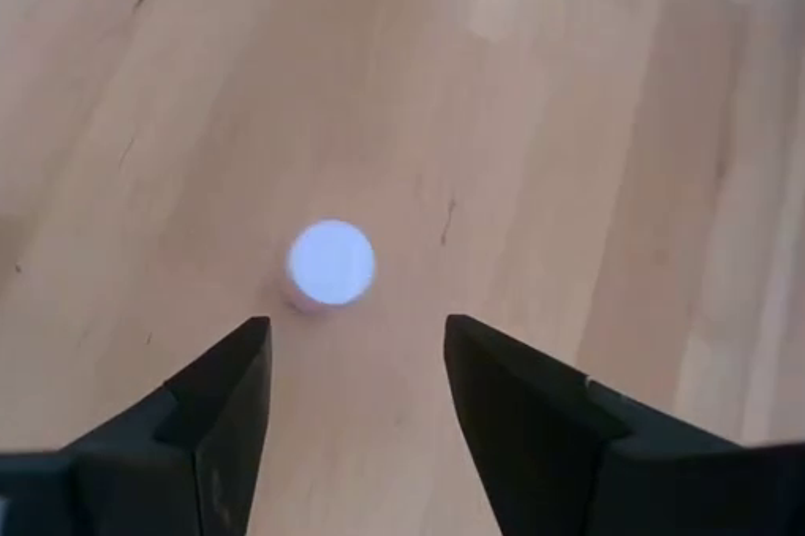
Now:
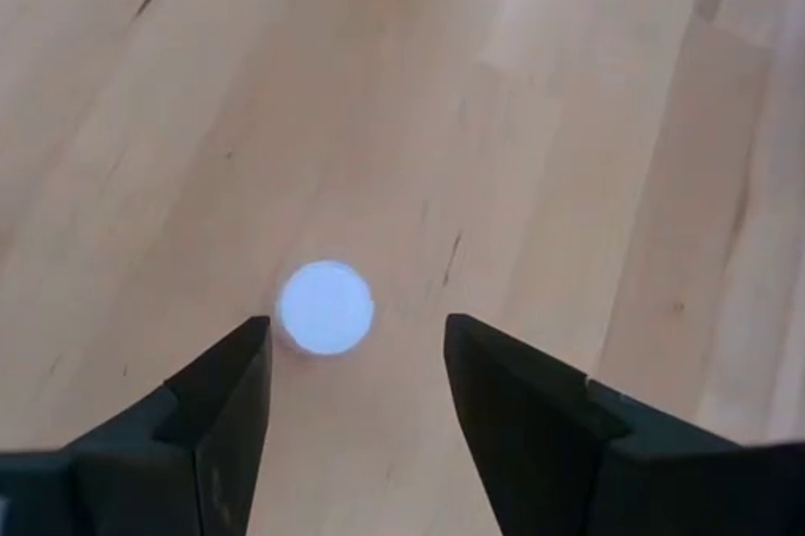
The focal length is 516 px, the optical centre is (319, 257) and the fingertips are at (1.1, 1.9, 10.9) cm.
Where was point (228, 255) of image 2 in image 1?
[237, 226]
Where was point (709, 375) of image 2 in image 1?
[694, 322]
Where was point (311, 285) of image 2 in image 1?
[319, 241]
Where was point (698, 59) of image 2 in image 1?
[678, 20]
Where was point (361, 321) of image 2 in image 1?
[365, 274]
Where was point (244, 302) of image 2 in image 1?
[253, 272]
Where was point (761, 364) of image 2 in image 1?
[744, 310]
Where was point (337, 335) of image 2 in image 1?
[343, 287]
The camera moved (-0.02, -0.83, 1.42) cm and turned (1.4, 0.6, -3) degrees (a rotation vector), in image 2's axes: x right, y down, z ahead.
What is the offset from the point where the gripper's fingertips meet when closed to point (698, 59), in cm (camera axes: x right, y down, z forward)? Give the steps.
Same point in image 1: (678, 20)
Lens distortion: small
With the camera's turn undone = (678, 20) rotated by (-1.4, -0.6, 3) degrees = (678, 55)
Parallax in x = 678 - 698 = -20 px
Pixels from centre = 678 - 319 = 359 px
Depth = (focal length · move right - pixels from centre · move ahead) / parallax = (516 · (-0.02) - 359 · 1.42) / (-20) = (-10.32 - 509.78) / (-20) = -520.1 / (-20) = 26.0 cm
Right of the camera ≈ 19.4 cm
Down from the camera ≈ -10.1 cm
From the fingertips = (right, down, depth) - fingertips = (19.4, -10.1, 26.0) - (1.1, 1.9, 10.9) = (18.3, -12.0, 15.1) cm
If I closed now, would that point be between the fingertips? no
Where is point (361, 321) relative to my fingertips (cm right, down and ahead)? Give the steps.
Same point in image 1: (365, 274)
Lens distortion: small
With the camera's turn undone = (365, 274) rotated by (-1.4, -0.6, 3) degrees = (358, 289)
Parallax in y = 289 - 321 = -32 px
Pixels from centre = 289 - 257 = 32 px
Depth = (focal length · move down - pixels from centre · move ahead) / parallax = (516 · (-0.83) - 32 · 1.42) / (-32) = (-428.28 - 45.44) / (-32) = -473.72 / (-32) = 14.8 cm
Right of the camera = (x - centre x) · depth / focal length = (361 - 319) · 14.8 / 516 = 1.2 cm
Down from the camera = (y - centre y) · depth / focal length = (321 - 257) · 14.8 / 516 = 1.8 cm
From the fingertips = (right, down, depth) - fingertips = (1.2, 1.8, 14.8) - (1.1, 1.9, 10.9) = (0.1, -0.1, 3.9) cm
If I closed now, would that point be between the fingertips? no
